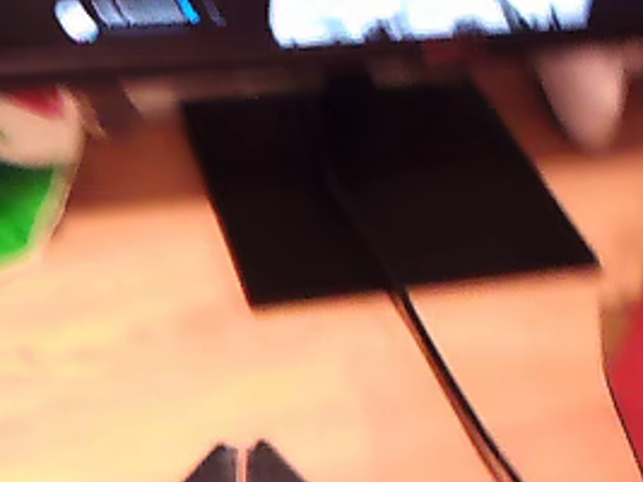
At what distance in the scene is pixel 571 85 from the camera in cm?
66.2

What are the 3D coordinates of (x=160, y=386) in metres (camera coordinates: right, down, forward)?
(-0.072, 0.066, 0.484)

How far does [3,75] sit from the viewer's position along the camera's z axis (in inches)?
17.73

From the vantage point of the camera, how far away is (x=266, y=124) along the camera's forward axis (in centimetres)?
64.0

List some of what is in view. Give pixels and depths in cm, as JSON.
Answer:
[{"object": "black stand", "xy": [393, 189], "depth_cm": 60.7}]

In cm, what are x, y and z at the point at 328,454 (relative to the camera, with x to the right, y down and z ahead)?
(0.3, 9.1, 46.7)

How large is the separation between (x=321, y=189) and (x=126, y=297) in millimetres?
133

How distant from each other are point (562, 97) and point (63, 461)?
37.7 centimetres

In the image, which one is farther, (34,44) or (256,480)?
(34,44)

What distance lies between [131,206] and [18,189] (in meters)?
0.06

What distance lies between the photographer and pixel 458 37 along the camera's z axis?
0.51m

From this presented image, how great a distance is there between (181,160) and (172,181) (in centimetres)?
2.2

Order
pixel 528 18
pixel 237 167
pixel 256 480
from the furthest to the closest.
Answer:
pixel 237 167
pixel 528 18
pixel 256 480

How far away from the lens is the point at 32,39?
44.4 cm

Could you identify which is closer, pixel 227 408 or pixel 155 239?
pixel 227 408

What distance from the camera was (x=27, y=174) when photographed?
551 mm

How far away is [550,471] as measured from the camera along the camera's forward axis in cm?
47.6

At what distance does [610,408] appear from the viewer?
509 millimetres
